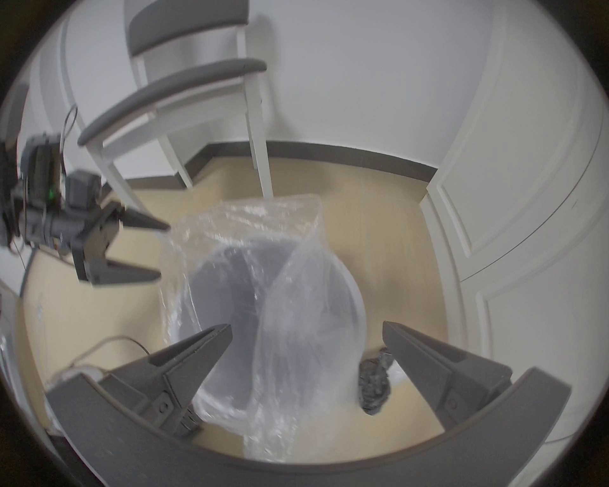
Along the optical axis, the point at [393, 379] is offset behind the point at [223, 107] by 4 cm.
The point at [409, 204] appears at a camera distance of 62 cm.
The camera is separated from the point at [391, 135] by 58 cm.
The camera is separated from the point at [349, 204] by 60 cm.
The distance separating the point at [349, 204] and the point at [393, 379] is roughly 55 cm.
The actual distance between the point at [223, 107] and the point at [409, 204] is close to 71 cm.
